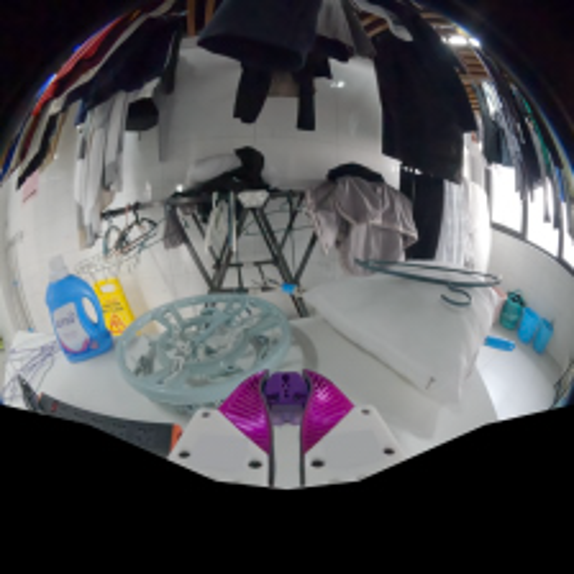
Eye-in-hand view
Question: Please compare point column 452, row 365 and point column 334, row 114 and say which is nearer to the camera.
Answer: Point column 452, row 365.

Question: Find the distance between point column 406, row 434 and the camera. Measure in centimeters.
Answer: Roughly 22.2 centimeters.

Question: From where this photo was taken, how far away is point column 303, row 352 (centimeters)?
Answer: Roughly 41.7 centimeters.

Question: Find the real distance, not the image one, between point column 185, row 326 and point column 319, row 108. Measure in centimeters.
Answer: Roughly 162.8 centimeters.

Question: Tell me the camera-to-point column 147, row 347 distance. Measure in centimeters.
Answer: Roughly 39.2 centimeters.

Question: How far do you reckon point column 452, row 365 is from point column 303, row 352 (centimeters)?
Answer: Roughly 27.2 centimeters.

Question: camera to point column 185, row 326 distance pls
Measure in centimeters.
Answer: Roughly 40.4 centimeters.

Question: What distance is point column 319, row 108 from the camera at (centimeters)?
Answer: Roughly 121.2 centimeters.

